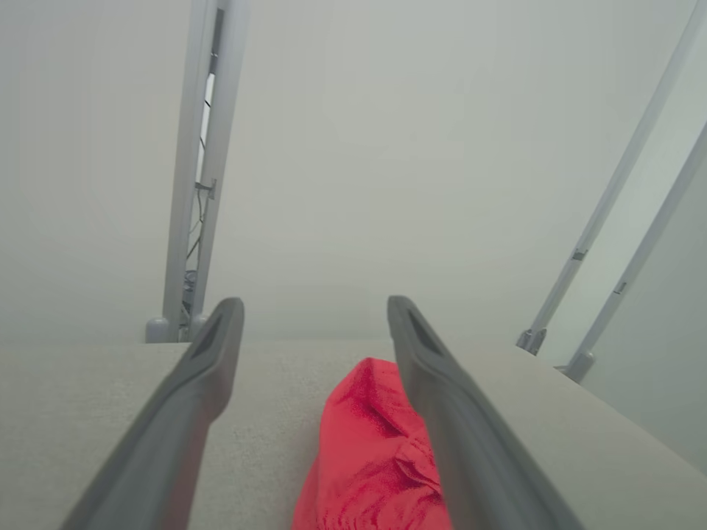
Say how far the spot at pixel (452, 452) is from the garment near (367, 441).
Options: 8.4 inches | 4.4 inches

8.4 inches

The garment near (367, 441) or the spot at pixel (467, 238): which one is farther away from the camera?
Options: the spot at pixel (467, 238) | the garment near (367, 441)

the spot at pixel (467, 238)

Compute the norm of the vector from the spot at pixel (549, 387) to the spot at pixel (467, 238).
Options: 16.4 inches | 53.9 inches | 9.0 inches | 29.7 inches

16.4 inches

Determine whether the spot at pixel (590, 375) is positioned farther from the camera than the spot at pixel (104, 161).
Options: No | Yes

Yes

